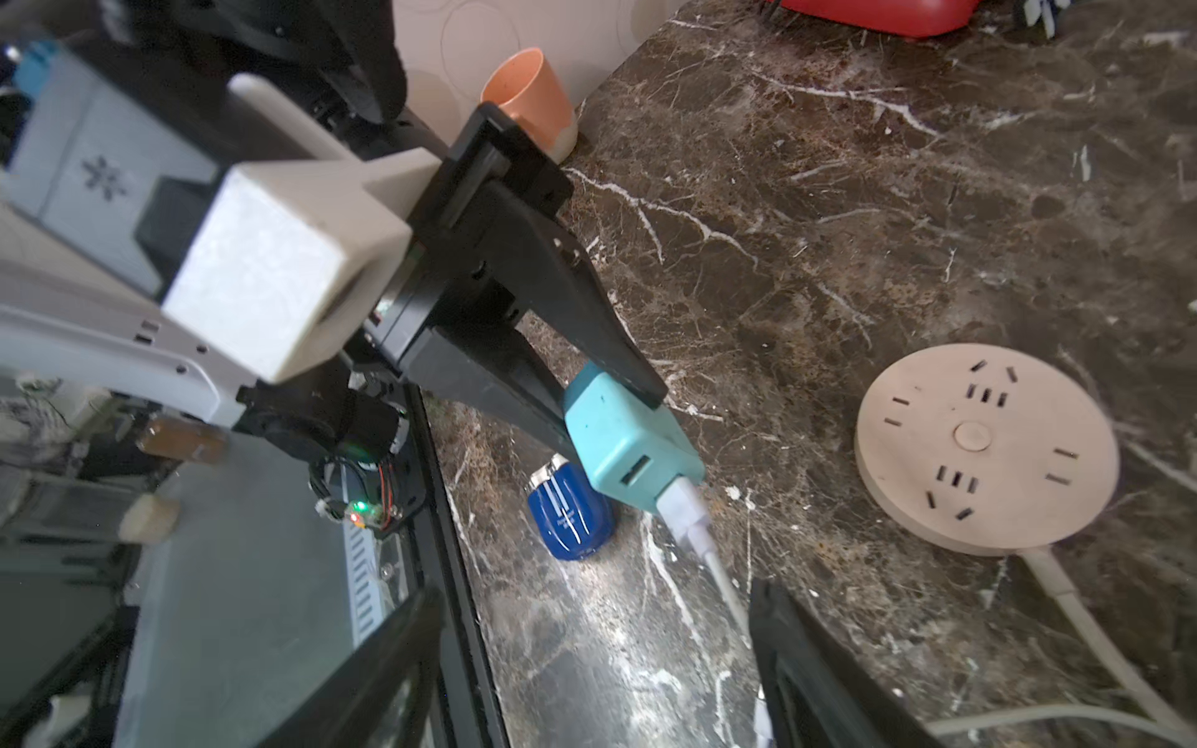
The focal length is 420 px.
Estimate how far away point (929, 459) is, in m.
0.219
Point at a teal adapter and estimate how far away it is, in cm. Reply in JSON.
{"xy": [633, 447], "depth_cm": 12.8}
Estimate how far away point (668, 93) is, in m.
0.488
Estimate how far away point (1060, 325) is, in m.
0.239
